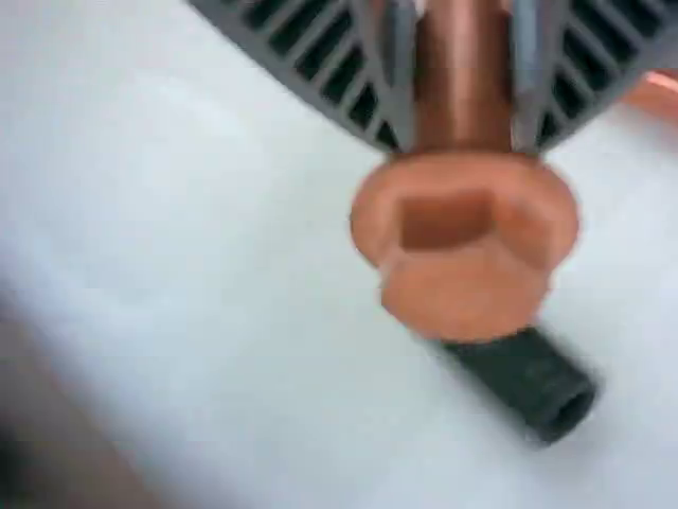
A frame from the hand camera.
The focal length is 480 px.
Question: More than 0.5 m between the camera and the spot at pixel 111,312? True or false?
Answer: False

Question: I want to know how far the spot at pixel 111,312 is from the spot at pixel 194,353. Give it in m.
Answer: Roughly 0.041 m

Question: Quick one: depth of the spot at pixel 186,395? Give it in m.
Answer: Roughly 0.232 m

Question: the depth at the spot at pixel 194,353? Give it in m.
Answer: Roughly 0.226 m

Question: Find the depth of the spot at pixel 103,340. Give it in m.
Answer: Roughly 0.219 m

